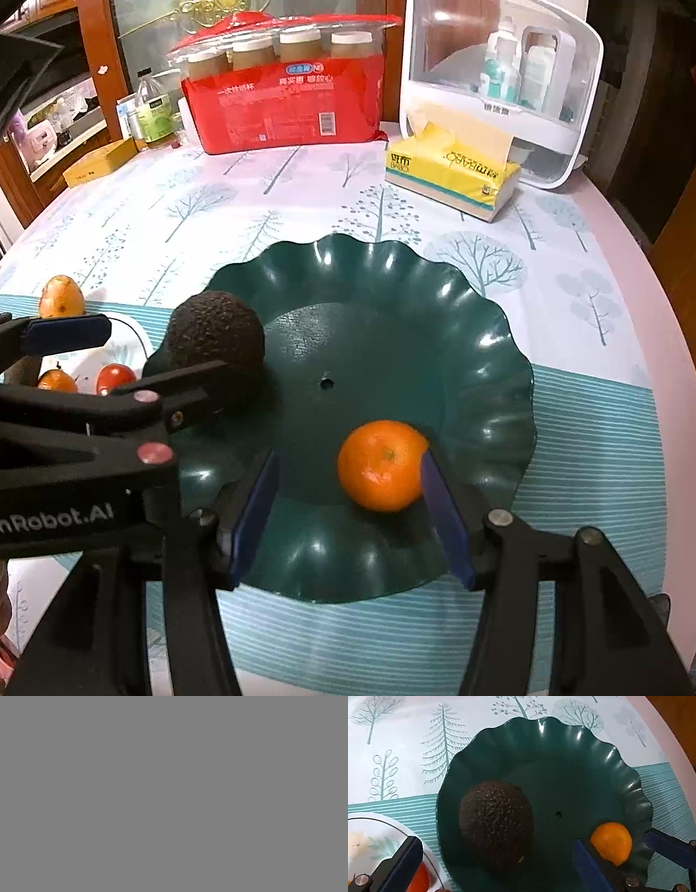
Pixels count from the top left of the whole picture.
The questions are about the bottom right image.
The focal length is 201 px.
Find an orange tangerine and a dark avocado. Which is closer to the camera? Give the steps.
Orange tangerine: at (611, 843), depth ≈ 15.6 cm
Dark avocado: at (496, 824), depth ≈ 13.6 cm
Compare the depths: 13.6 < 15.6
Closer: dark avocado
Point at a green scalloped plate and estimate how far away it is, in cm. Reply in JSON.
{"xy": [561, 746], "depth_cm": 23.6}
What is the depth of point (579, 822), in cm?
19.6
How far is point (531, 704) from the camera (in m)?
0.292
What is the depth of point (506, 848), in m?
0.139
